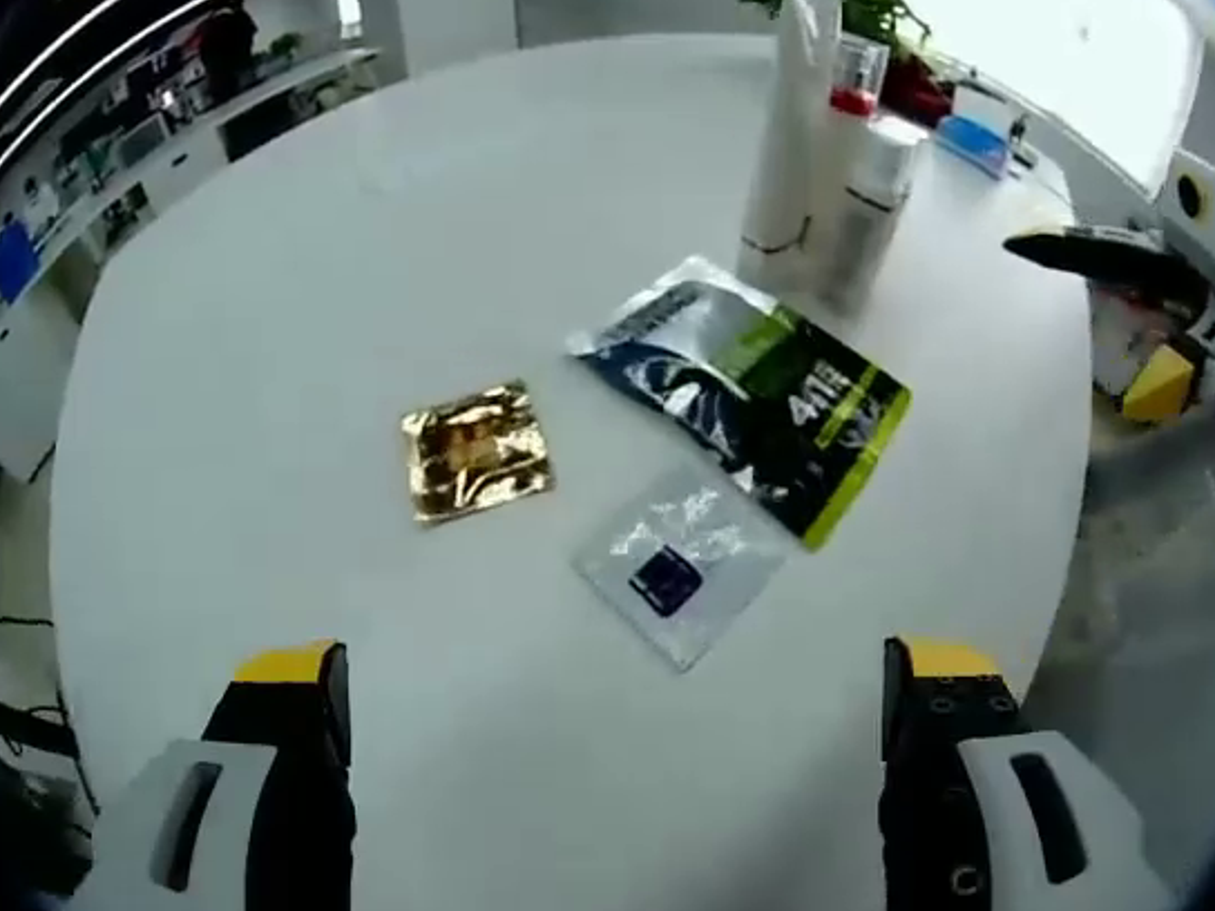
[request] Can I get the width of the gold sachet?
[reply] 6.5 cm
[request] The red collar or the round white table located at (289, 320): which one is farther away from the camera?
[reply] The round white table
[request] How distant is the tall white tube located at (782, 135) from the round white table?
[reply] 32.6 cm
